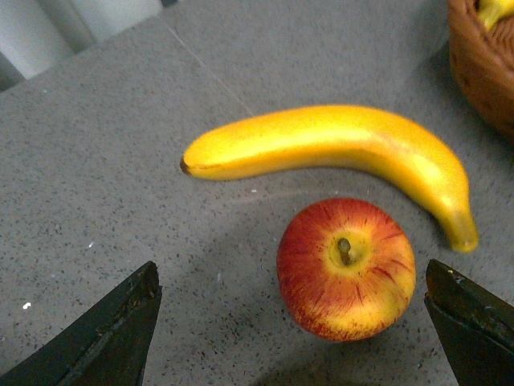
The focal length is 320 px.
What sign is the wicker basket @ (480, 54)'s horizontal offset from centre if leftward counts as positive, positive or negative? negative
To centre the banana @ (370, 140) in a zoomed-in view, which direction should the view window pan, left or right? right
